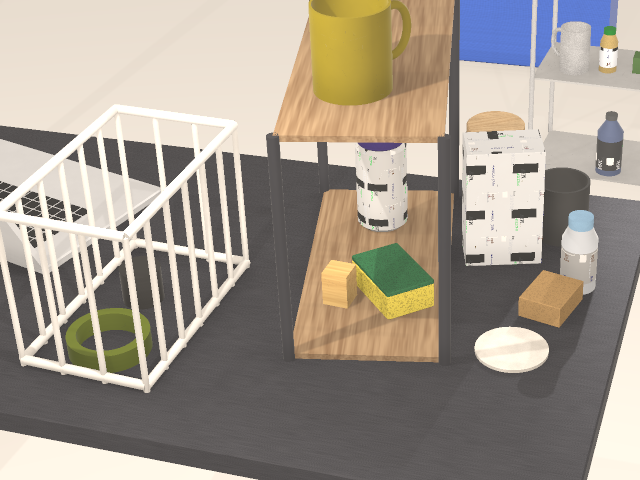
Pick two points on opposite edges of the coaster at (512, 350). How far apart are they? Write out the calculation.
Actual size ≈ 8.4 cm
Opposite edges: (475, 350), (548, 350)
Apparent size = 548 − 475 = 73 px
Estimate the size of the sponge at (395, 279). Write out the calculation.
Actual size ≈ 8.3 cm
Opposite edges: (361, 290), (425, 271)
Apparent size = √((425 − 361)² + (290 − 271)²) = 67 px
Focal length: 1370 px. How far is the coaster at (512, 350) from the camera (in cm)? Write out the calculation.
Depth = focal length × actual size / apparent size = 1370 × 8.4 / 73 = 157.6 cm
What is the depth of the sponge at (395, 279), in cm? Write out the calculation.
Depth = focal length × actual size / apparent size = 1370 × 8.3 / 67 = 169.7 cm
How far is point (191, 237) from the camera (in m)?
1.593
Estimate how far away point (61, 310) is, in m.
1.668
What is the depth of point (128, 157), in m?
2.045
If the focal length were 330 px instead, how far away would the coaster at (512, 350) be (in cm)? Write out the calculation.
Depth = focal length × actual size / apparent size = 330 × 8.4 / 73 = 38.0 cm
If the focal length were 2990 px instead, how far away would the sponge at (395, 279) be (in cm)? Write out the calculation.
Depth = focal length × actual size / apparent size = 2990 × 8.3 / 67 = 370.4 cm
